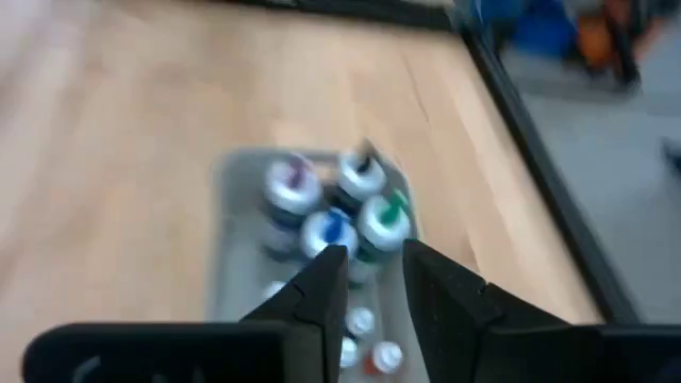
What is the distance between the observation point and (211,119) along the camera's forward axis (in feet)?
1.145

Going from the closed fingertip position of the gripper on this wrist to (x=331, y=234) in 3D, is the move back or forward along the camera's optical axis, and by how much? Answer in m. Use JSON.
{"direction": "forward", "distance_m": 0.086}

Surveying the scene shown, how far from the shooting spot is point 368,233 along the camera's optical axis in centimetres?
21.0

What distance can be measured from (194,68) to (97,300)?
0.259 metres

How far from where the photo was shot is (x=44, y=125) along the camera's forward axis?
30.4 centimetres

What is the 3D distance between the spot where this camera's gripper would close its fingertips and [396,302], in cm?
16.0

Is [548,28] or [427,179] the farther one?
[548,28]

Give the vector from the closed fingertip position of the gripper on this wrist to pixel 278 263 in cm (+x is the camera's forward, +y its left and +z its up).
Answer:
(17.3, 6.3, -3.9)

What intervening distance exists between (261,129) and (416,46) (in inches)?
11.41

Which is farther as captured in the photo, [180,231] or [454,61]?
[454,61]

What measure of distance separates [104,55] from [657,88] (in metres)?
3.333

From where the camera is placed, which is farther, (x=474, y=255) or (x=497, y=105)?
(x=497, y=105)

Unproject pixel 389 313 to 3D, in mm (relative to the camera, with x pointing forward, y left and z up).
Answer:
(260, -36, -91)

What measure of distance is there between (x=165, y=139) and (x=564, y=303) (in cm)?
40.9

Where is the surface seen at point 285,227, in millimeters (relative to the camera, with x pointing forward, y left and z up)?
(225, 37, -22)

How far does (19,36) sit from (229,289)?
0.352 m

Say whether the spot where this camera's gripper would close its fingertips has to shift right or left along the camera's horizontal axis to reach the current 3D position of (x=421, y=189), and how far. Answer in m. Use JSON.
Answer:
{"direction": "right", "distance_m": 0.073}

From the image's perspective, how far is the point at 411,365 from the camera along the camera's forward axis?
245 millimetres

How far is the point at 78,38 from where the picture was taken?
368 mm

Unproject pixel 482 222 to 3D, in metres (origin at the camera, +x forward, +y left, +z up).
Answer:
(0.355, -0.145, -0.031)

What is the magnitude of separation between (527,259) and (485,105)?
22.3cm

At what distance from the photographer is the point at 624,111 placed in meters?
2.189

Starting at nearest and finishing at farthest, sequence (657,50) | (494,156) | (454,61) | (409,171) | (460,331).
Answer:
(460,331)
(409,171)
(494,156)
(454,61)
(657,50)

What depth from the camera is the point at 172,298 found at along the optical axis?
0.824ft

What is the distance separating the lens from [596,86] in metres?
2.289

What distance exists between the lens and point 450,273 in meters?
0.079

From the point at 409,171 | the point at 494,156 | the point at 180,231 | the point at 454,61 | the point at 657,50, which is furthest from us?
the point at 657,50
